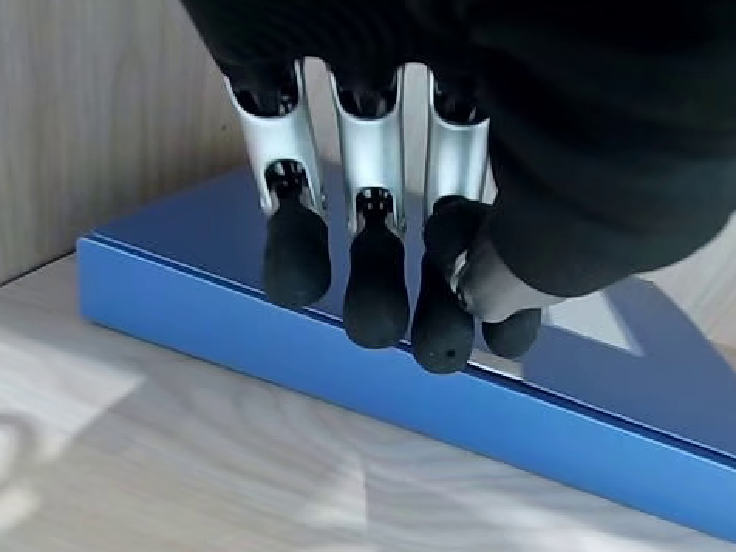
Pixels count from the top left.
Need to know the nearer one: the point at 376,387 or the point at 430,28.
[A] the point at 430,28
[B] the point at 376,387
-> [A]
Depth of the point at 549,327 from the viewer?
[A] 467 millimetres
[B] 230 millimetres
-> [B]
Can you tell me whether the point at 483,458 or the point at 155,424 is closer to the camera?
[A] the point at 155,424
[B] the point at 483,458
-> [A]
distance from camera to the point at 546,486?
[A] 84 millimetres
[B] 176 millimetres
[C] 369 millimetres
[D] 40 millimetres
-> [B]
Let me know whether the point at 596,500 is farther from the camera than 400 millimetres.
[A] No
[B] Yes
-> [A]
